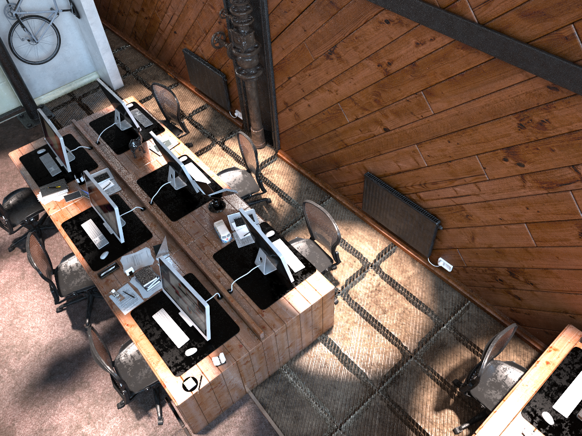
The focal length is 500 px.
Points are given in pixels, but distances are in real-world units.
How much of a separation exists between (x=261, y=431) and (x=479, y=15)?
3921 millimetres

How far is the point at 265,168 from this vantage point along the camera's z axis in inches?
273

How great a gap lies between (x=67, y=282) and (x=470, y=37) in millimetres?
4476

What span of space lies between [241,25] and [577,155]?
149 inches

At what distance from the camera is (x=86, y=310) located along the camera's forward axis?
548 cm

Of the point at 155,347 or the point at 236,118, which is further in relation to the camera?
the point at 236,118

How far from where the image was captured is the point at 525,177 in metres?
4.05

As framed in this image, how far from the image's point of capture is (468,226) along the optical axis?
4.90 m

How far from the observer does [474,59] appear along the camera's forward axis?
3.82 metres

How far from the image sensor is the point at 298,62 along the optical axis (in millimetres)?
5578

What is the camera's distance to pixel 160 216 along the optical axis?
546cm

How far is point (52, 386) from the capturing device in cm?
504

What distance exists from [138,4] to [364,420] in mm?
7006

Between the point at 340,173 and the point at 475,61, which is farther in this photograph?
the point at 340,173

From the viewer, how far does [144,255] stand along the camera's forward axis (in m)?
5.12

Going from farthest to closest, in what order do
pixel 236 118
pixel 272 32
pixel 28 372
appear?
1. pixel 236 118
2. pixel 272 32
3. pixel 28 372

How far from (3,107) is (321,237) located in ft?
19.4

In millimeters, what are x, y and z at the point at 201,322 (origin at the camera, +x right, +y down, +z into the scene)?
(-758, 884, 4270)

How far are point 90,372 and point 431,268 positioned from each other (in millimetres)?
3789

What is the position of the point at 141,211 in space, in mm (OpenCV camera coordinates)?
(-1633, -72, 5517)

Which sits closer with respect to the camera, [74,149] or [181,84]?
[74,149]

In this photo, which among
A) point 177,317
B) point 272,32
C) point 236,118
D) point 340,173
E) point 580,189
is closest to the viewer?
point 580,189

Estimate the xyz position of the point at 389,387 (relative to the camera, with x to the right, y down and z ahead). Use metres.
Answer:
(0.95, 1.64, 4.86)
